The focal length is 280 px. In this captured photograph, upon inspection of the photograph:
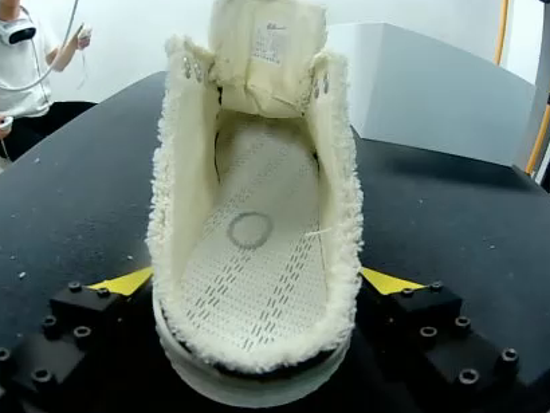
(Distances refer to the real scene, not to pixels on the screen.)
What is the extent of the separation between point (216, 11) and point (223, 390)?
190mm

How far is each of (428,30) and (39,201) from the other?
1.713 meters

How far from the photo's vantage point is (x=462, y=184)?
0.255m

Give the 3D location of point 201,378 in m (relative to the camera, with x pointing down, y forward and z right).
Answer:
(0.050, 0.068, -0.020)

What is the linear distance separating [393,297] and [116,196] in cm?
17.6

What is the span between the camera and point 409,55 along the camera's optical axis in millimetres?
260

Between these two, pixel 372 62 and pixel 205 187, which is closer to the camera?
pixel 205 187

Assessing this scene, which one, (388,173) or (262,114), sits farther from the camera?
(388,173)

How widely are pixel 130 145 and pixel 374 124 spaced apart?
0.269 meters

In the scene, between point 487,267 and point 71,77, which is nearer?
point 487,267

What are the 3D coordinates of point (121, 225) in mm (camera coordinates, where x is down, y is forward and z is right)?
(14, 150, -90)

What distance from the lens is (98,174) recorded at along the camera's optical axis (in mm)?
189

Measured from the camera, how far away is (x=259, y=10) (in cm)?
15.3

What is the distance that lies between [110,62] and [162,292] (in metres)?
1.601

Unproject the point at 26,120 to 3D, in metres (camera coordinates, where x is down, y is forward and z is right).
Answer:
(-0.328, 0.799, -1.045)

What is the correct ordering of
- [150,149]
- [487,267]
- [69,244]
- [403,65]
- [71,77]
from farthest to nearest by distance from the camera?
[71,77]
[403,65]
[150,149]
[487,267]
[69,244]

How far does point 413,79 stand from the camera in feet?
0.905

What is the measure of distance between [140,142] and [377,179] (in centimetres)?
22.5

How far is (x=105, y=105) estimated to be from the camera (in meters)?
0.336

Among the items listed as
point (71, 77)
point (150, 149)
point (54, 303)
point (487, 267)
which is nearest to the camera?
point (54, 303)

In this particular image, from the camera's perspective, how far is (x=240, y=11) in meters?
0.150

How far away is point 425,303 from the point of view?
0.069 m

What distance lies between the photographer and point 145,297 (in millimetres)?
91
